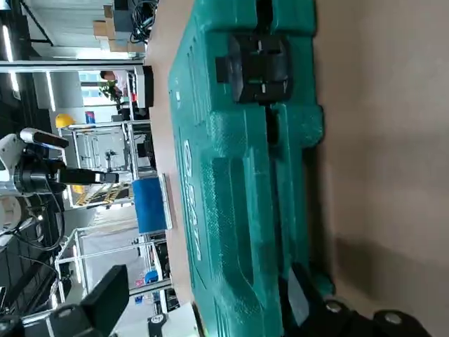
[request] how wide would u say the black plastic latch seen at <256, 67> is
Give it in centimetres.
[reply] 5.3 cm
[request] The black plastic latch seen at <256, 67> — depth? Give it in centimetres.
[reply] 18.4 cm
